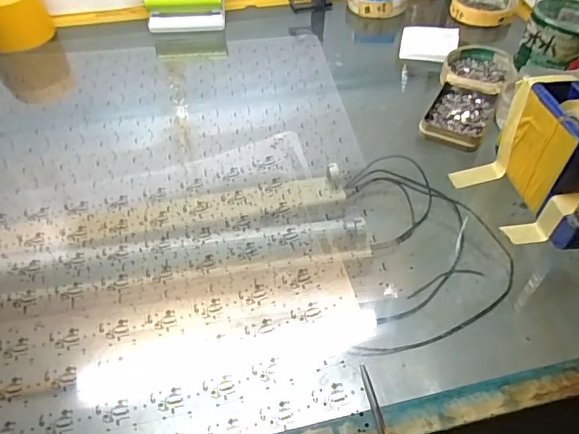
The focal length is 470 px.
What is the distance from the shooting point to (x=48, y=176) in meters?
0.441

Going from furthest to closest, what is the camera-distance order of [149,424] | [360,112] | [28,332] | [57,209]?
[360,112] → [57,209] → [28,332] → [149,424]

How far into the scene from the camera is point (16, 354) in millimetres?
316

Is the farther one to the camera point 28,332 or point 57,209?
point 57,209

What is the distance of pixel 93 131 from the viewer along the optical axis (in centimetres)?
49.0

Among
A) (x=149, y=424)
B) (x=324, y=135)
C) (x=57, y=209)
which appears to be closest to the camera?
(x=149, y=424)

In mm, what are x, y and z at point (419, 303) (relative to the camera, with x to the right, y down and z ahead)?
(150, 101, 540)

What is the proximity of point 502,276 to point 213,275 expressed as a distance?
0.381 meters

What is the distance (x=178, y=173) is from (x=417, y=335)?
30.6 cm

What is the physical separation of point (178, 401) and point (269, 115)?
1.038 feet

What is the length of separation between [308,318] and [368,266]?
0.083 metres

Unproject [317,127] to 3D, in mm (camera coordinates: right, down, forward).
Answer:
(29, -91, 495)

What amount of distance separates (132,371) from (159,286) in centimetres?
6.8

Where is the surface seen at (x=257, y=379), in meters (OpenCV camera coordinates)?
(-0.020, 0.103, 0.293)

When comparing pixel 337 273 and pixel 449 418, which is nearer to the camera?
pixel 449 418

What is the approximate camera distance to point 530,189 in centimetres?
40.5

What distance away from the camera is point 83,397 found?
29.5 cm

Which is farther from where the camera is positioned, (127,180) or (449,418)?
(127,180)

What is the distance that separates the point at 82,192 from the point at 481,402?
36.5 cm

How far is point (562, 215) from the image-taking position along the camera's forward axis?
1.206ft

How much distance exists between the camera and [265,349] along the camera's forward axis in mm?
304

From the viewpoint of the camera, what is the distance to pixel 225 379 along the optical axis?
29.9cm

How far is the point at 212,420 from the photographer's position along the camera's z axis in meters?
0.282
